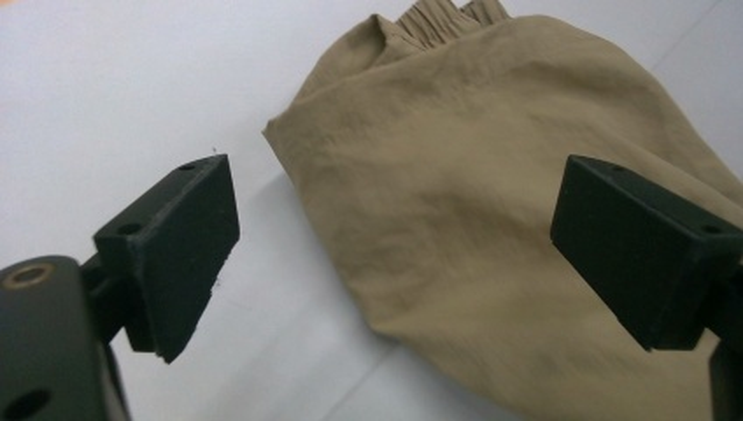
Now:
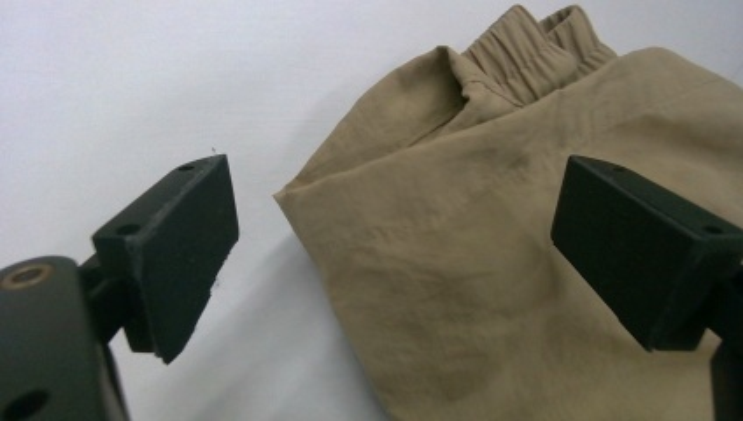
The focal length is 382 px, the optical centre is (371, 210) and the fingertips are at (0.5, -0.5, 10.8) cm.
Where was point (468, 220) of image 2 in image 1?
[393, 130]
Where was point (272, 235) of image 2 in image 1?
[264, 175]
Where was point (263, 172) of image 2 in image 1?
[257, 129]
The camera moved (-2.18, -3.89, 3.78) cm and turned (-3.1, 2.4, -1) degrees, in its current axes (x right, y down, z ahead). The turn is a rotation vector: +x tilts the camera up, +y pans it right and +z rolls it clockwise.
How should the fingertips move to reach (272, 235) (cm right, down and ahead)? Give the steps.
Same point in image 1: (264, 175)
Lens distortion: small
With the camera's turn undone = (264, 175) rotated by (3.1, -2.4, 1) degrees = (247, 151)
Parallax in y = 151 - 235 = -84 px
Pixels from centre = 151 - 210 = -59 px
Depth = (focal length * move down - pixels from centre * move ahead) / parallax = (382 * (-3.89) - (-59) * 3.78) / (-84) = (-1485.98 - (-223.02)) / (-84) = -1262.96 / (-84) = 15.0 cm
Right of the camera = (x - centre x) * depth / focal length = (272 - 371) * 15.0 / 382 = -3.9 cm
Down from the camera = (y - centre y) * depth / focal length = (235 - 210) * 15.0 / 382 = 1.0 cm
Offset = (right, down, depth) - fingertips = (-3.9, 1.0, 15.0) - (0.5, -0.5, 10.8) = (-4.4, 1.5, 4.2) cm
Is that point where the fingertips would close? no
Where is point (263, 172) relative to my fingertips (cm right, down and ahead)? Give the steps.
Same point in image 1: (257, 129)
Lens distortion: small
With the camera's turn undone = (257, 129) rotated by (3.1, -2.4, 1) degrees = (239, 104)
Parallax in y = 104 - 172 = -68 px
Pixels from centre = 104 - 210 = -106 px
Depth = (focal length * move down - pixels from centre * move ahead) / parallax = (382 * (-3.89) - (-106) * 3.78) / (-68) = (-1485.98 - (-400.68)) / (-68) = -1085.3 / (-68) = 16.0 cm
Right of the camera = (x - centre x) * depth / focal length = (263 - 371) * 16.0 / 382 = -4.5 cm
Down from the camera = (y - centre y) * depth / focal length = (172 - 210) * 16.0 / 382 = -1.6 cm
Offset = (right, down, depth) - fingertips = (-4.5, -1.6, 16.0) - (0.5, -0.5, 10.8) = (-5.0, -1.1, 5.2) cm
Is that point where the fingertips would close? no
